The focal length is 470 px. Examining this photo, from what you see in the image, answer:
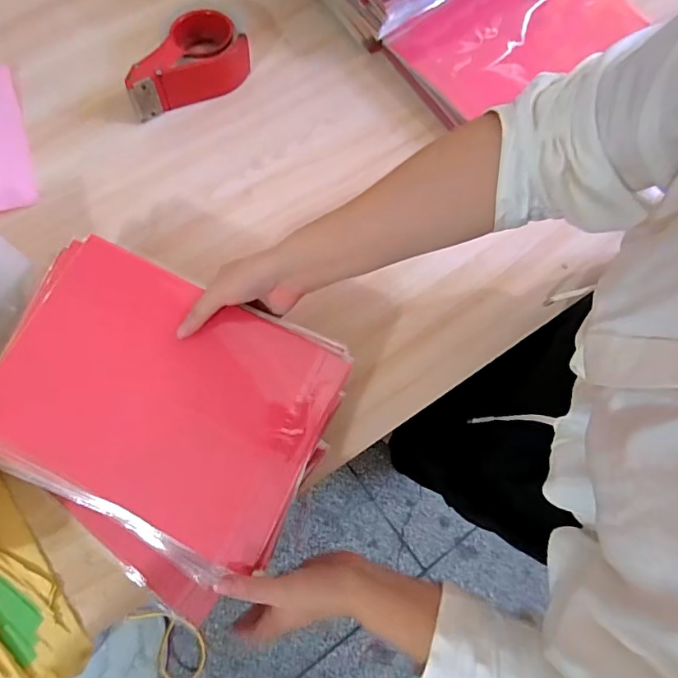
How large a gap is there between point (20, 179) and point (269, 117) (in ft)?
1.057

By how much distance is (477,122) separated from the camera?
357 mm

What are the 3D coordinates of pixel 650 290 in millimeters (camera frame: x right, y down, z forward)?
(170, -29, 285)

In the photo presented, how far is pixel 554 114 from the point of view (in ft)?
1.033

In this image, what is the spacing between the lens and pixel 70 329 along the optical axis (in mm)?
430

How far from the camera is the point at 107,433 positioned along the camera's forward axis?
42.0 centimetres

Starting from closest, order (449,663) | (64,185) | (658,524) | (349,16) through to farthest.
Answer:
(658,524) < (449,663) < (64,185) < (349,16)

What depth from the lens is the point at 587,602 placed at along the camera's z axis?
12.16 inches

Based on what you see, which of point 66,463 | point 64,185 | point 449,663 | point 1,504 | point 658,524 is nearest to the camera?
point 658,524

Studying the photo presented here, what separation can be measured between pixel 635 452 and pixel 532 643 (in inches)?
7.12

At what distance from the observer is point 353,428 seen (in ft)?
1.713

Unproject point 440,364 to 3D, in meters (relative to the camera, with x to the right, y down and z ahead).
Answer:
(0.109, 0.026, 0.548)

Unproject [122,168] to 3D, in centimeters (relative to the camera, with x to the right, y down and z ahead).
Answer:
(-27.6, -21.7, 55.5)

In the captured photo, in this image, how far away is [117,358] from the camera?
0.435 meters

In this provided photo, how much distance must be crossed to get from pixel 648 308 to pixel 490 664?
26.2 centimetres

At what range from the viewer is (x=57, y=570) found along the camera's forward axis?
45.2 cm

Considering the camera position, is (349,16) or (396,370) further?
(349,16)

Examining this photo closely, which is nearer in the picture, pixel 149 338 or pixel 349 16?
pixel 149 338

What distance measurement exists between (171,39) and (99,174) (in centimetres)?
18.8

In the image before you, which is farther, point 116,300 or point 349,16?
point 349,16

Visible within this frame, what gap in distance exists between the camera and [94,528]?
17.88 inches

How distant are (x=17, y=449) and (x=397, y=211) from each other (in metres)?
0.393

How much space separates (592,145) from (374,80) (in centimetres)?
40.3
